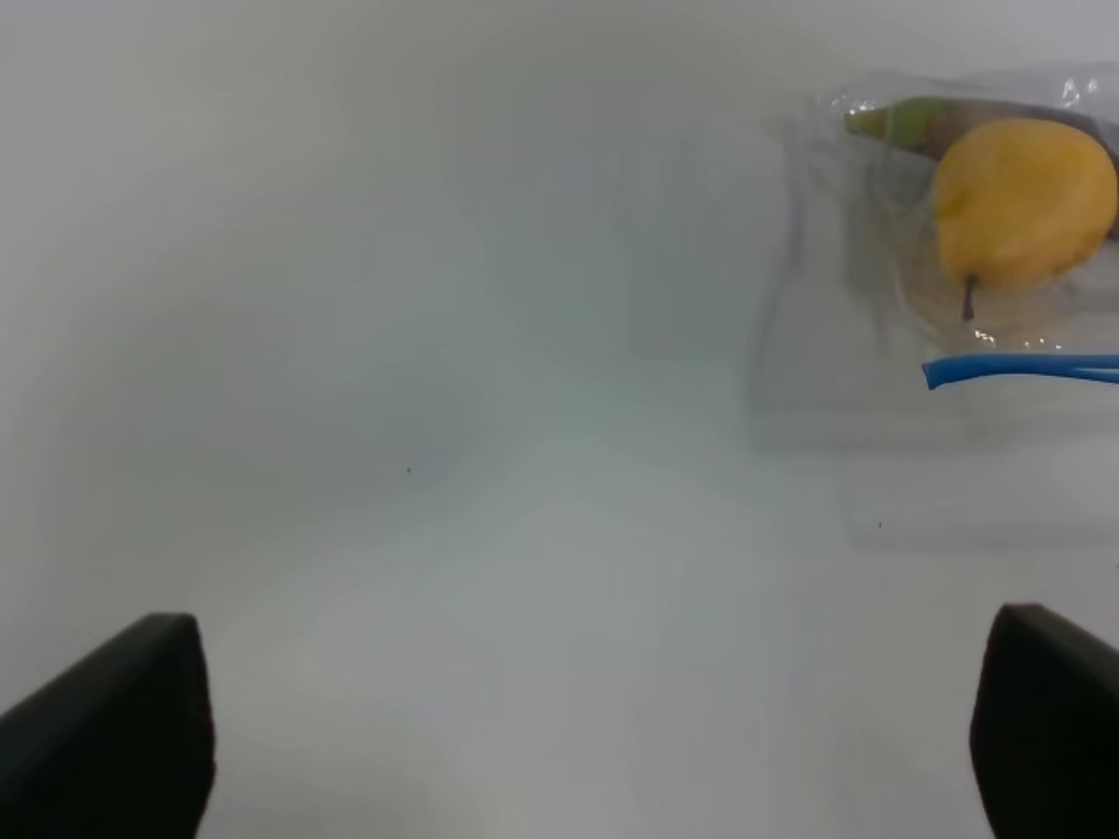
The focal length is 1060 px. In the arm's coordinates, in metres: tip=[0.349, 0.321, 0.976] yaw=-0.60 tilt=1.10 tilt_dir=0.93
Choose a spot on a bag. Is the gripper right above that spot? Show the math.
Bag: pixel (822, 263)
Spot straight below the gripper: below the picture
Offset right in the picture ≈ 0.138 m
Offset up in the picture ≈ 0.323 m
Picture right, in the arm's axes = (cos(yaw), sin(yaw)) = (cos(-0.60), sin(-0.60)) = (0.825, -0.565)
Picture up, in the arm's axes = (-sin(yaw), cos(yaw)) = (0.565, 0.825)
Move = offset right * picture right + offset up * picture up = 0.138 * (0.825, -0.565) + 0.323 * (0.565, 0.825) = (0.296, 0.189) m
Goal = tip + move = (0.349, 0.321) + (0.296, 0.189) = (0.645, 0.510) m
Length of the move = sqrt(0.296^2 + 0.189^2) = 0.351 m
Lined up (within 0.02 m)? 0.351 >= 0.02, so no
